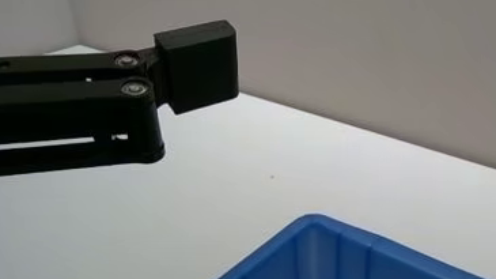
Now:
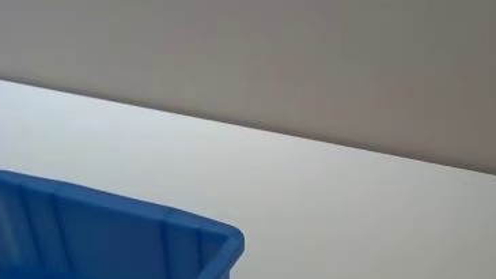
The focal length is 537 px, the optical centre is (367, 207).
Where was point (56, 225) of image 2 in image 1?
[364, 277]
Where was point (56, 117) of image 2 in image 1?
[332, 147]
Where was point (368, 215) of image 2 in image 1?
out of view
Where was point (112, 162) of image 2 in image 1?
[386, 200]
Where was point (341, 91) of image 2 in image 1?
out of view
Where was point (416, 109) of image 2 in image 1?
out of view
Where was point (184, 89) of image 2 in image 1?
[454, 128]
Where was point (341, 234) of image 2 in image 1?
out of view
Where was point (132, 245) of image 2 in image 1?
out of view
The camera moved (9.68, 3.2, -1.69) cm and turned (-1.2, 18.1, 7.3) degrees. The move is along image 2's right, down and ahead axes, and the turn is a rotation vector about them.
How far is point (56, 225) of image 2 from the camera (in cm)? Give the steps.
Match in image 1: (364, 277)
Lens distortion: small
Without the rotation = (364, 277) rotated by (1.2, -18.1, -7.3) degrees = (198, 280)
Disparity in x = 198 - 56 = 142 px
Pixels from centre = 198 - 367 = -169 px
Depth = (focal length * move right - pixels from centre * move ahead) / disparity = (537 * 9.68 - (-169) * (-1.69)) / 142 = (5198.16 - 285.61) / 142 = 4912.55 / 142 = 34.6 cm
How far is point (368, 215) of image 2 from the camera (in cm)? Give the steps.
Match in image 1: out of view, so can't triangulate
Depth by eye ~ 47.0 cm
